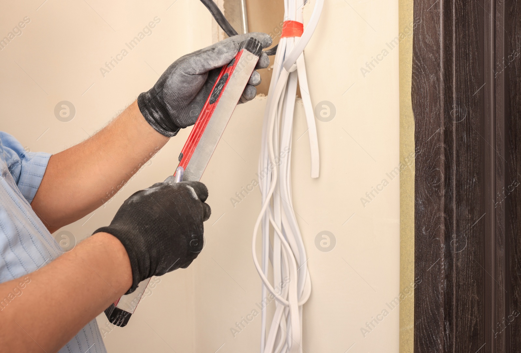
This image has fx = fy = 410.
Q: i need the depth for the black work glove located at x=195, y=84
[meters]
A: about 0.560 meters
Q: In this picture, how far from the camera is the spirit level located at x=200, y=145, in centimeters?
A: about 50.1 centimeters
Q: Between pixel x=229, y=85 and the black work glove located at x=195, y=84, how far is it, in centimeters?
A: about 8.6 centimeters
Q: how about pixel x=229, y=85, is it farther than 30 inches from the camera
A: no
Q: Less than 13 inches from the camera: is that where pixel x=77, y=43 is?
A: no
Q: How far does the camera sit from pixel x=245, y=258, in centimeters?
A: about 71.8 centimeters
